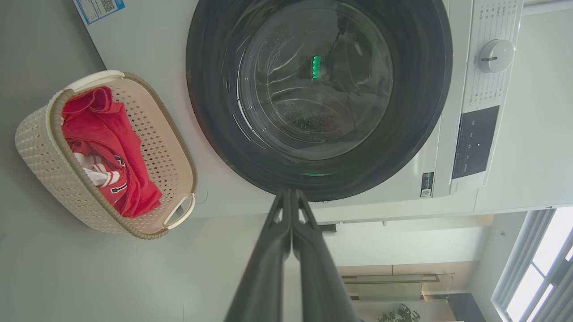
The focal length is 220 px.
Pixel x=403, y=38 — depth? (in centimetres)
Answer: Roughly 35.8 cm.
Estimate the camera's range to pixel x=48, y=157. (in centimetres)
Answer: Its depth is about 29.0 cm.
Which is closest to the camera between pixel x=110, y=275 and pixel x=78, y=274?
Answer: Pixel x=78, y=274 sits closer.
